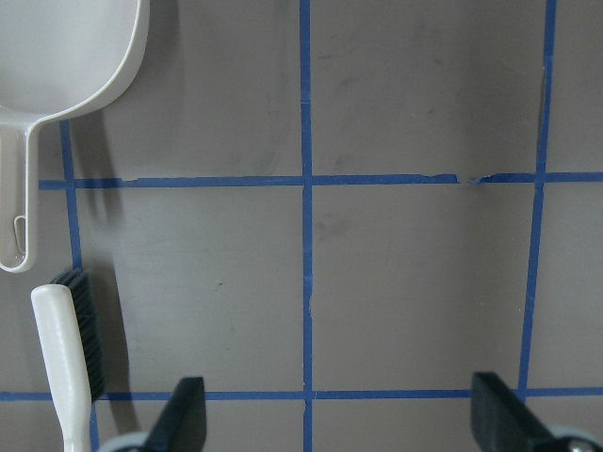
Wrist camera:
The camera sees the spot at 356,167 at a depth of 44 cm.
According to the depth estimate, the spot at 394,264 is 46 cm from the camera.
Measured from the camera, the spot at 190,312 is 47 cm away.
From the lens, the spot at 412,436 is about 50 cm away.
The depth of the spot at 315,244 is 46 cm.
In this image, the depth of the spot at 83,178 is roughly 45 cm.
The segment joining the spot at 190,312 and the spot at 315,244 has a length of 15 cm.
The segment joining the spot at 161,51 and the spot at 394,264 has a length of 32 cm.
